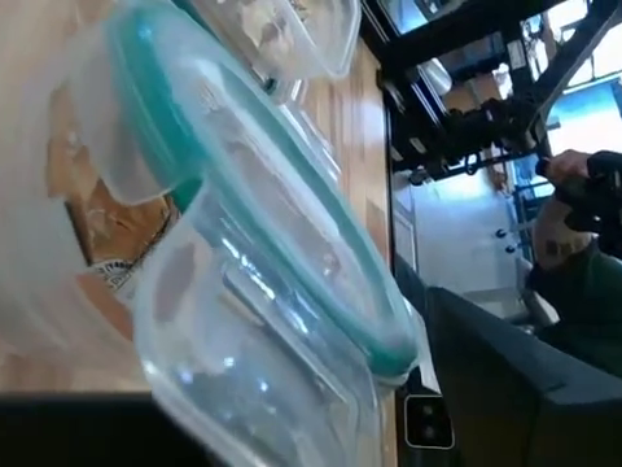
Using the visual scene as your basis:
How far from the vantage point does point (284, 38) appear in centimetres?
27.9

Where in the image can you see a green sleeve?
[609, 299]

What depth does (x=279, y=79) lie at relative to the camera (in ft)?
1.015

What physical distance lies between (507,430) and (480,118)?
623 mm

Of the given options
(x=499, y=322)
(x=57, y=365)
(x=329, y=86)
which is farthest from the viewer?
(x=329, y=86)

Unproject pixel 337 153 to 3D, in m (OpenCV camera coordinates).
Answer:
(0.026, -0.078, 0.409)

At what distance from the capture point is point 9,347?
0.151 m

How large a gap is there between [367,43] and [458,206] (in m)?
2.460

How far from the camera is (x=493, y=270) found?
2603 mm

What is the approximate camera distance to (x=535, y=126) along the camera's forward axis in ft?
1.879

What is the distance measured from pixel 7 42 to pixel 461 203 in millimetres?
2903

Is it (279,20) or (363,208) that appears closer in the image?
(279,20)

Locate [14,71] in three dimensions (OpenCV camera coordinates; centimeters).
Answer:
(-11.2, -6.1, 16.6)

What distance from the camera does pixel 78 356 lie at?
0.170 meters

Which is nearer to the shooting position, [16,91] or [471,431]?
[471,431]

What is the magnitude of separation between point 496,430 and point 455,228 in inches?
111.68

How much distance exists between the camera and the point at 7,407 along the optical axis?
36mm

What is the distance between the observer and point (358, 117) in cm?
47.3
